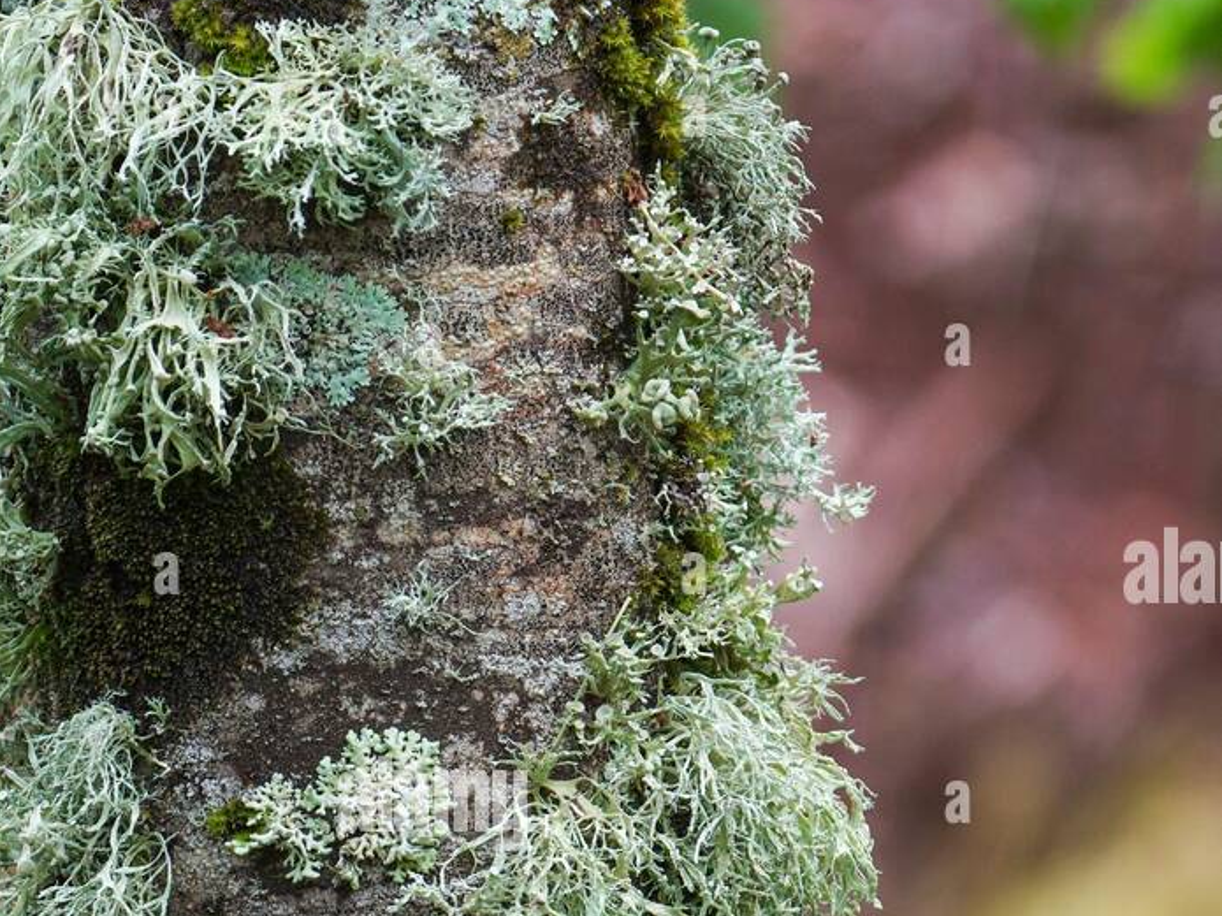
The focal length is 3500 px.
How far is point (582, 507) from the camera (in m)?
0.627
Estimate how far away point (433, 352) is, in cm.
61.6
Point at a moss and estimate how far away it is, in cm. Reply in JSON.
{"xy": [206, 565], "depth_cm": 62.0}
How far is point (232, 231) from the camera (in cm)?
61.7
